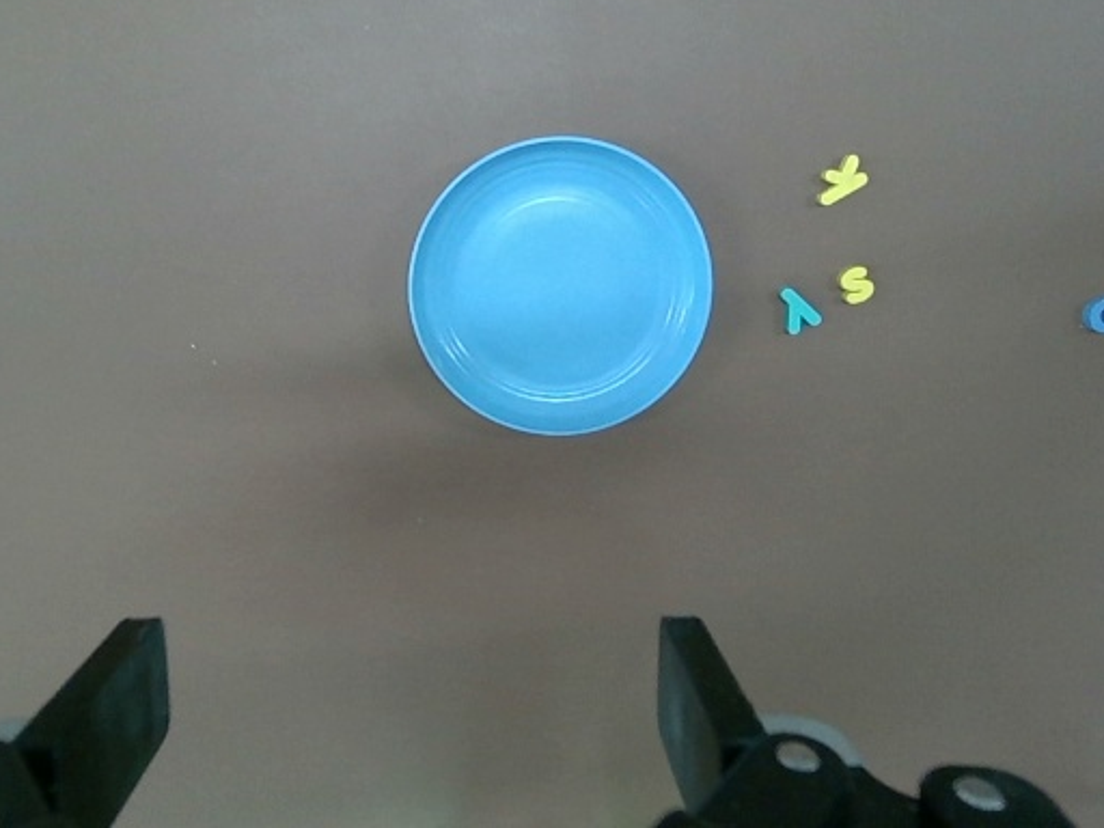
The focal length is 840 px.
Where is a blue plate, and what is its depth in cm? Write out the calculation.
Location: (559, 272)
Edge pixels: (410, 285), (710, 285)
Size in the image = 710 - 410 = 300 px
Actual size ~ 19.5 cm
Distance = focal length * actual size / size in the image = 840 * 19.5 / 300 = 54.6 cm
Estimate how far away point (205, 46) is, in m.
0.541
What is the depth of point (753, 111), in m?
0.544
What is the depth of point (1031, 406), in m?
0.579
